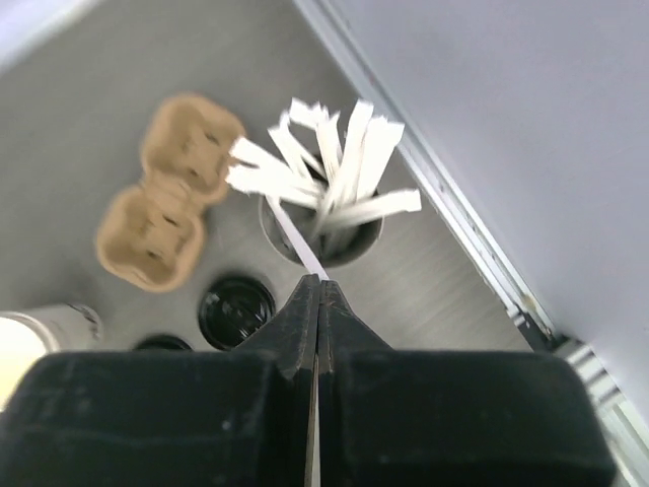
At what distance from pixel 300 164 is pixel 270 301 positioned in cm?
20.4

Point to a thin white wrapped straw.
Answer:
[292, 234]

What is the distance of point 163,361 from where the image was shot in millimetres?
34

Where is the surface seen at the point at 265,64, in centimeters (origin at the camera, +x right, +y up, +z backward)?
(-7.4, 21.7, -48.1)

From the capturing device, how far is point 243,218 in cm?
48.8

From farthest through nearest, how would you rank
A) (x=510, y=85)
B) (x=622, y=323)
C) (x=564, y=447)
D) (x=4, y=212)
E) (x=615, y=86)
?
(x=4, y=212) → (x=622, y=323) → (x=510, y=85) → (x=615, y=86) → (x=564, y=447)

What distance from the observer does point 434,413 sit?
0.032 meters

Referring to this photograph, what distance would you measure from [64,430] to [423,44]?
440mm

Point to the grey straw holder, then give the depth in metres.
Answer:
(325, 233), 0.431 metres

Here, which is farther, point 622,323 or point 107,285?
point 107,285

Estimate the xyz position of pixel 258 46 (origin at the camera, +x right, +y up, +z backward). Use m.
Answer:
(-0.083, 0.239, -0.480)

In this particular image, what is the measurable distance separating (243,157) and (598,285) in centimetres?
37.1

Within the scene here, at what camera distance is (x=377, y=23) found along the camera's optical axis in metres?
0.453

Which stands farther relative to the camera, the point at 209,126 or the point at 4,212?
the point at 4,212

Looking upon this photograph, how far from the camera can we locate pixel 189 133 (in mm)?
461

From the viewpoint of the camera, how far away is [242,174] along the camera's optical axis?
0.946 ft

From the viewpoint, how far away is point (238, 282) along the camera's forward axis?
45.8cm

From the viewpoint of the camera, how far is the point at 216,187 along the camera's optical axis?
43.8 centimetres

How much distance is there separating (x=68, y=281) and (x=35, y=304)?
4.9 centimetres
